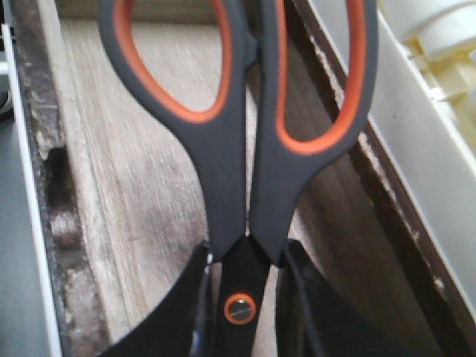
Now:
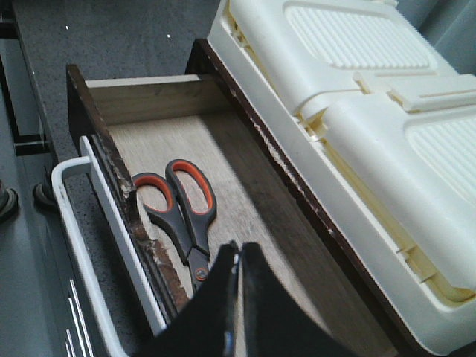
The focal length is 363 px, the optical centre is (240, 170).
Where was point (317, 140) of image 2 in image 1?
[443, 100]
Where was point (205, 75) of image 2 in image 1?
out of view
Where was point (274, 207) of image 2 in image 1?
[313, 187]
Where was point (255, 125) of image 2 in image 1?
[318, 51]
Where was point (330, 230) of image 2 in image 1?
[436, 276]
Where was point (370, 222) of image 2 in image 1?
out of view
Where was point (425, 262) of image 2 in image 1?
out of view
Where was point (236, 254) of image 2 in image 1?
on the gripper
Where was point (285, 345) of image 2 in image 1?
on the gripper
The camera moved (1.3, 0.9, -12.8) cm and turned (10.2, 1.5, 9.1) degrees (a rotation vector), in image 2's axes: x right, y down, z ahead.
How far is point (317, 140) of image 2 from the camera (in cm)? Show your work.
In image 1: (443, 100)
Lens distortion: small
With the camera's turn undone = (443, 100) rotated by (-10.2, -1.5, -9.1) degrees = (418, 137)
Disparity in x = 418 - 317 = 101 px
Pixels from centre = 418 - 240 = 178 px
Depth = (focal length * move right - pixels from centre * move ahead) / disparity = (363 * 1.3 - 178 * (-12.8)) / 101 = (471.9 - (-2278.4)) / 101 = 2750.3 / 101 = 27.2 cm
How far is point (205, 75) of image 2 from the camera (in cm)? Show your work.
In image 1: out of view, so can't triangulate
Depth ≈ 38.8 cm
